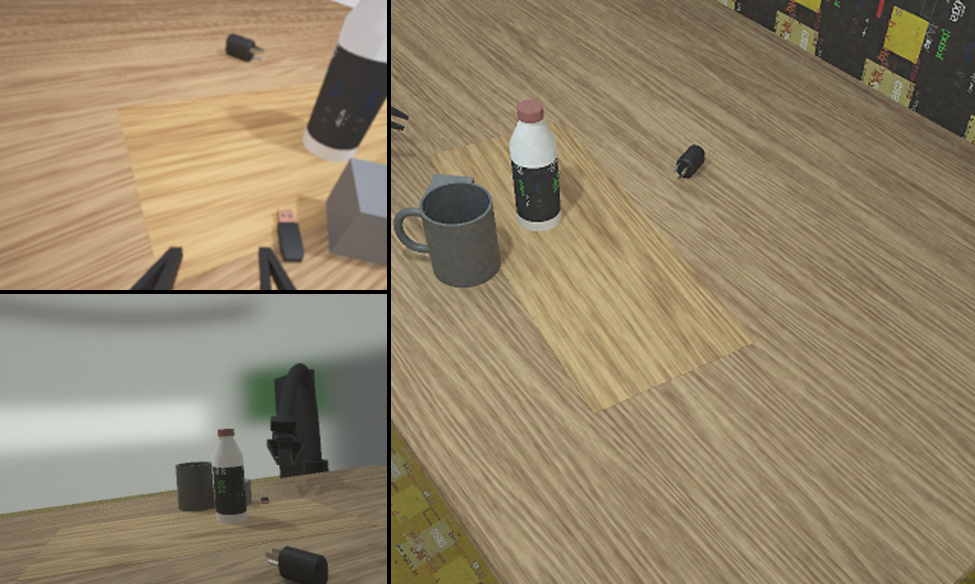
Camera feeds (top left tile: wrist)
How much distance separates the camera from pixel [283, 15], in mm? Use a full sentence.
From where the picture was taken, pixel [283, 15] is about 647 millimeters away.
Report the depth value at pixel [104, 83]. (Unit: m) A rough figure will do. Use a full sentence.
The z-distance from the camera to pixel [104, 83] is 0.34 meters.
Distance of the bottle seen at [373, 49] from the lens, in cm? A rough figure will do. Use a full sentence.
The bottle seen at [373, 49] lies at roughly 16 centimeters from the camera.
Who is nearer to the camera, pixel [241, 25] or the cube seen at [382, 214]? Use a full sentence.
Looking at pixel [241, 25] and the cube seen at [382, 214], the camera sits closer to the cube seen at [382, 214].
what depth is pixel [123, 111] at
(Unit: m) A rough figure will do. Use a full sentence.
Pixel [123, 111] appears at a camera distance of 0.29 meters.
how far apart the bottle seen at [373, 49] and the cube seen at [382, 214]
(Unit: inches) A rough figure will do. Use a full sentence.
A straight line from the bottle seen at [373, 49] to the cube seen at [382, 214] would be 5 inches long.
